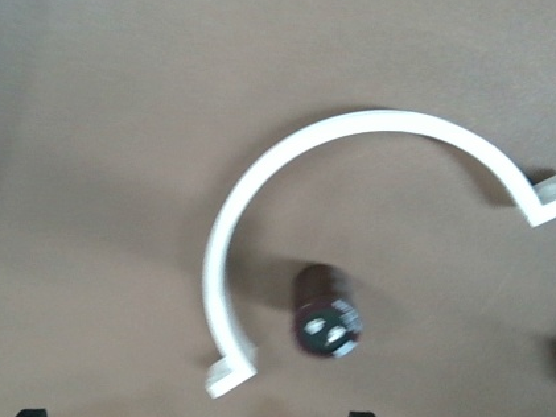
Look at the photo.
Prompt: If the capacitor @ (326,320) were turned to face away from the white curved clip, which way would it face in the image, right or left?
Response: left

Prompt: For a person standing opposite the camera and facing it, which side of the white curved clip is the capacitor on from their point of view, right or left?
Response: right

